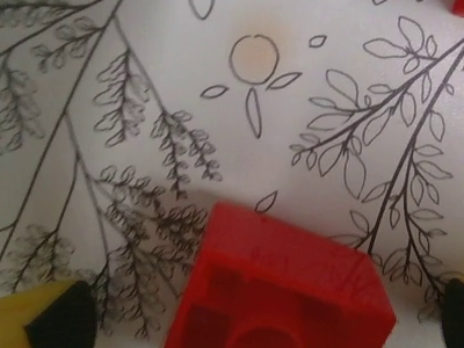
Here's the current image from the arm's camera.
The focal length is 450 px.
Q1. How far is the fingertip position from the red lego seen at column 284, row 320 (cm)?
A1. About 2.5 cm from the red lego seen at column 284, row 320.

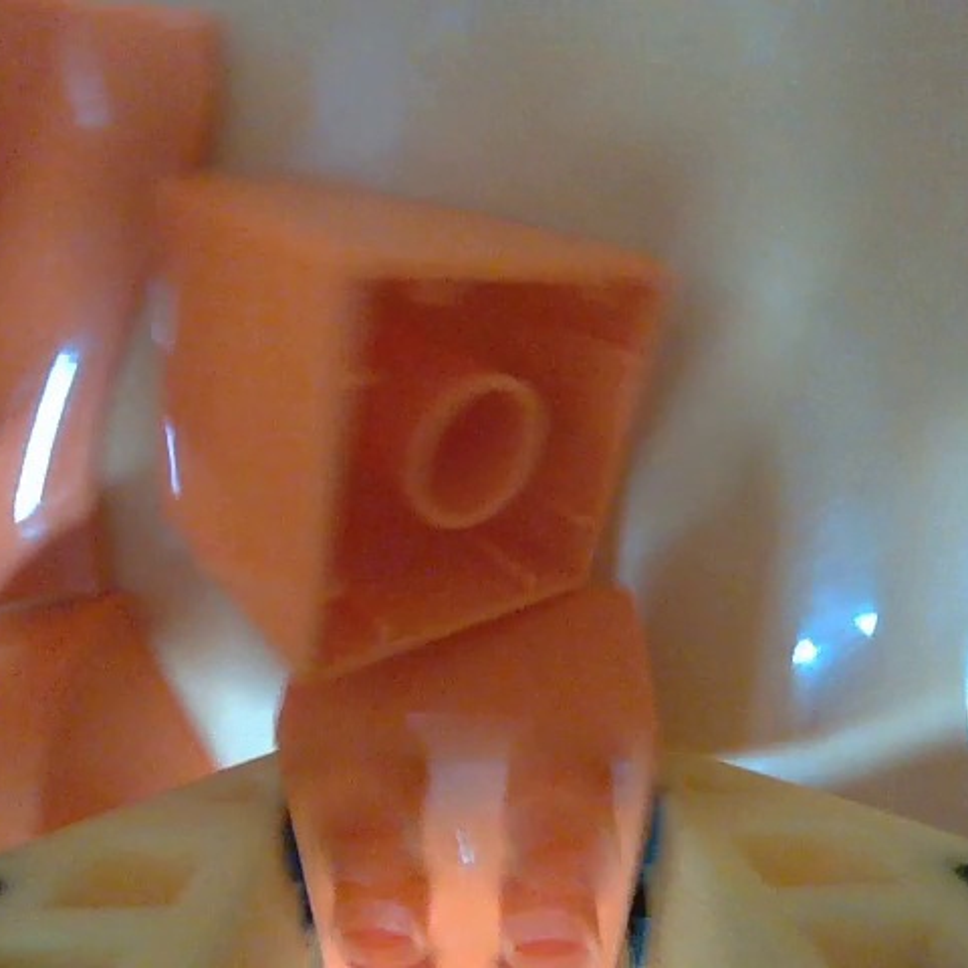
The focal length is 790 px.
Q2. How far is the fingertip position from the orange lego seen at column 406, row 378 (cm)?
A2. About 5.5 cm from the orange lego seen at column 406, row 378.

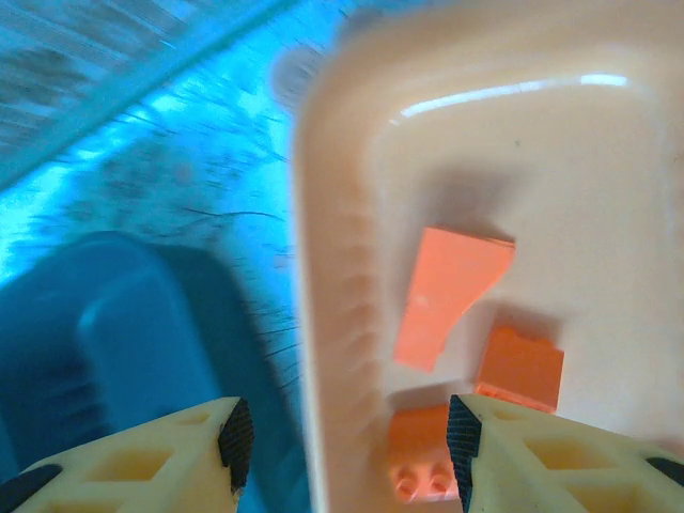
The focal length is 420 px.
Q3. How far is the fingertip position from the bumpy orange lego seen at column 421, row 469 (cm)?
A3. About 12.3 cm from the bumpy orange lego seen at column 421, row 469.

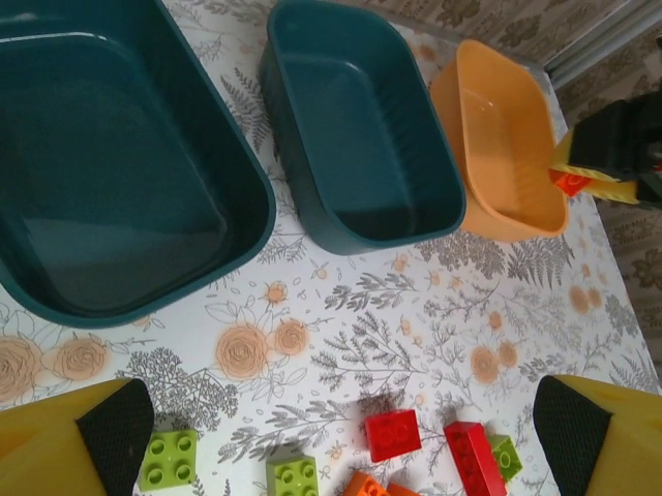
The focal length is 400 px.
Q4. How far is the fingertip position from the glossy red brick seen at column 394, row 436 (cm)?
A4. About 26.5 cm from the glossy red brick seen at column 394, row 436.

